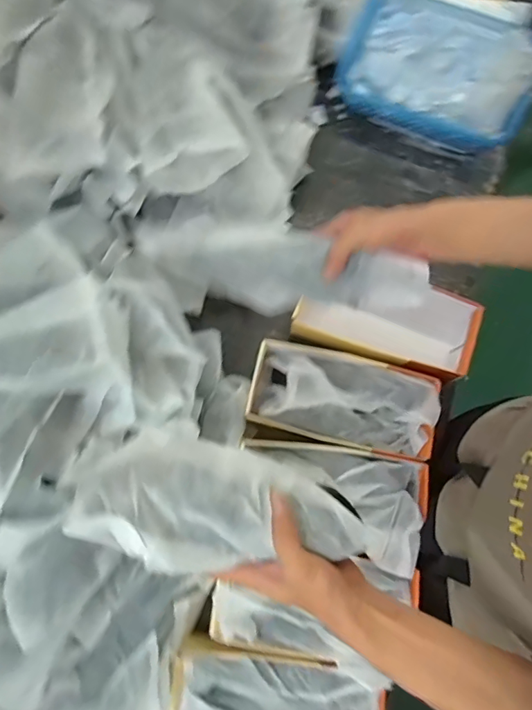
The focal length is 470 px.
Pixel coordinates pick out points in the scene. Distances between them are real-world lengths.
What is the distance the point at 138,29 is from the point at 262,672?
95.5cm

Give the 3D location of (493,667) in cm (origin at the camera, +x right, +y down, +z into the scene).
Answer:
(18.1, 24.8, 37.3)

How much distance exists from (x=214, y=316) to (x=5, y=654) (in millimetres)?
530

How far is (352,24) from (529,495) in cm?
86.1

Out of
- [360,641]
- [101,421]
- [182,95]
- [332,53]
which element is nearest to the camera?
[360,641]

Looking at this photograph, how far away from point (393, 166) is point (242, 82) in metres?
0.329

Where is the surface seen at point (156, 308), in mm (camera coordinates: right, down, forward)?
(-143, -60, 616)

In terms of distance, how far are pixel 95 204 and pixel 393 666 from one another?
0.694 meters

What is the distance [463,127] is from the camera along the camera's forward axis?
855 mm

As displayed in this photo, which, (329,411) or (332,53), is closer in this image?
(329,411)

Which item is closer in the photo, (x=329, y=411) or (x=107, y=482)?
(x=107, y=482)

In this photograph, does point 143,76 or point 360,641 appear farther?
point 143,76

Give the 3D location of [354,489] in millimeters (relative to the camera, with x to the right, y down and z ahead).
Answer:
(130, 197, 691)

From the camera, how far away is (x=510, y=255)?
1.520 ft

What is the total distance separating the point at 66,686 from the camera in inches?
25.24

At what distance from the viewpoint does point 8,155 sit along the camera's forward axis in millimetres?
638

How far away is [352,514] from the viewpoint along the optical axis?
396 mm

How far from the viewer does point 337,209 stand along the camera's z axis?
0.886 metres

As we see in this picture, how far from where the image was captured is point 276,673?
64.1 centimetres

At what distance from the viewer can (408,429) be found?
0.714 meters

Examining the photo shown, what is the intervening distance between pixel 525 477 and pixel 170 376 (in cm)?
47.6

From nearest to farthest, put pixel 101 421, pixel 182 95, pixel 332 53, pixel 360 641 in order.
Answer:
pixel 360 641, pixel 101 421, pixel 182 95, pixel 332 53

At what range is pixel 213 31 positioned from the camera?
2.408ft
